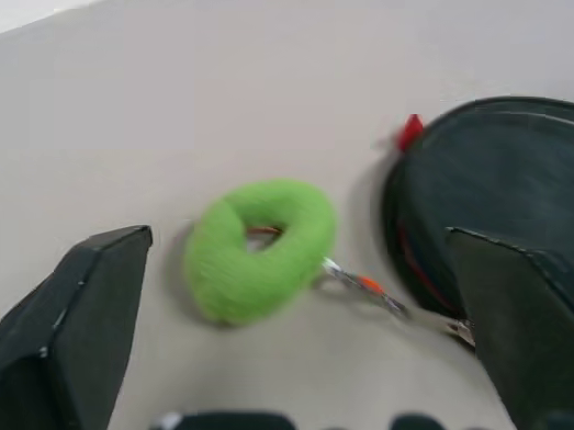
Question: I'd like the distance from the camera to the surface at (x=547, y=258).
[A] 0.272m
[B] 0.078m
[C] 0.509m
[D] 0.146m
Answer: B

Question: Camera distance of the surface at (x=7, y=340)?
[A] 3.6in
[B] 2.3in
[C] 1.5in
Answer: B

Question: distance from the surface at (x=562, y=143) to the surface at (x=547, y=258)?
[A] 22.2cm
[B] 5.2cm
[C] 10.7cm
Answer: A

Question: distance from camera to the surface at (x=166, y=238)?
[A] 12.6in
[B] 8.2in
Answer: B

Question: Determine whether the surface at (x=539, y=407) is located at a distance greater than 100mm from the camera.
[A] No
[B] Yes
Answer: A

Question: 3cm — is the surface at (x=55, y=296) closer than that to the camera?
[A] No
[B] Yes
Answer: A

